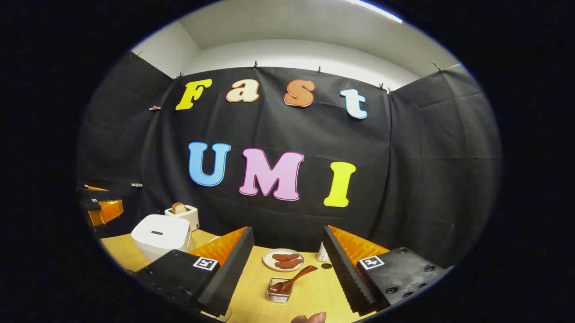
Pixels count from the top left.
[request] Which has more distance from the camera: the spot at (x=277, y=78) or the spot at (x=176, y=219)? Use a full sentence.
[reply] Checking the spot at (x=176, y=219) against the spot at (x=277, y=78), the farther from the camera turns out to be the spot at (x=277, y=78).
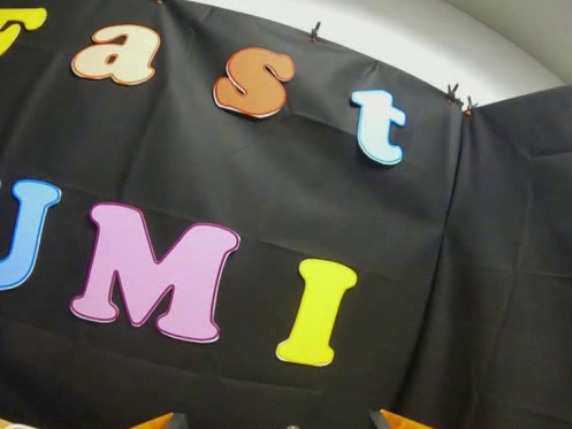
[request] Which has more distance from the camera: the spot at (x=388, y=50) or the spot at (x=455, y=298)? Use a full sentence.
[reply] Checking the spot at (x=455, y=298) against the spot at (x=388, y=50), the farther from the camera turns out to be the spot at (x=388, y=50).
